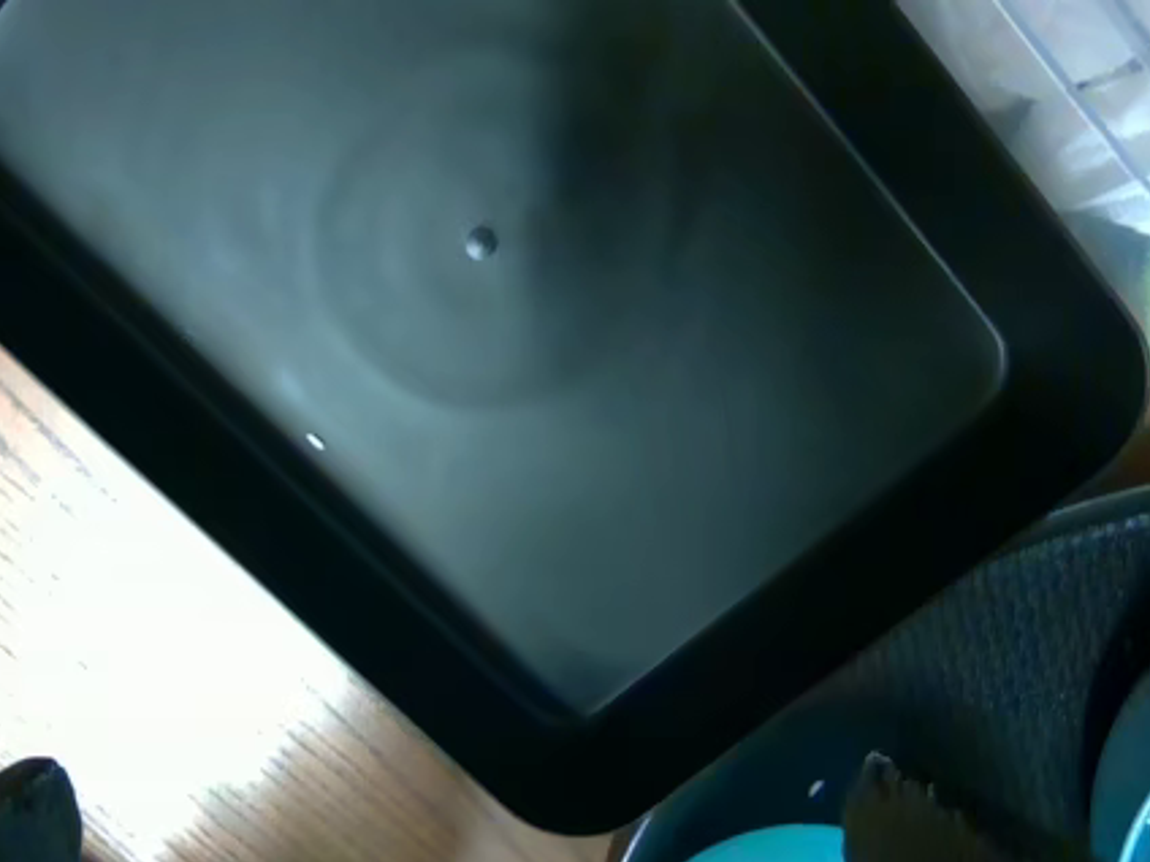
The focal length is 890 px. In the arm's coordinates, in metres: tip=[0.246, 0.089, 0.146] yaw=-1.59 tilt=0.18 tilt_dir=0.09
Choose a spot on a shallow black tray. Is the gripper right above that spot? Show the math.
Shallow black tray: pixel (747, 370)
Where the gripper would land: (471, 455)
Gap right in the picture ≈ 0.074 m
Gap up in the picture ≈ 0.025 m
Picture right, in the arm's axes = (cos(yaw), sin(yaw)) = (cos(-1.59), sin(-1.59)) = (-0.019, -1.000)
Picture up, in the arm's axes = (-sin(yaw), cos(yaw)) = (1.000, -0.019)
Move = gap right * picture right + gap up * picture up = 0.074 * (-0.019, -1.000) + 0.025 * (1.000, -0.019) = (0.024, -0.074) m
Goal = tip + move = (0.246, 0.089) + (0.024, -0.074) = (0.270, 0.015) m
Distance to move = sqrt(0.024^2 + (-0.074)^2) = 0.078 m
Lined up (within 0.02 m)? 0.078 >= 0.02, so no
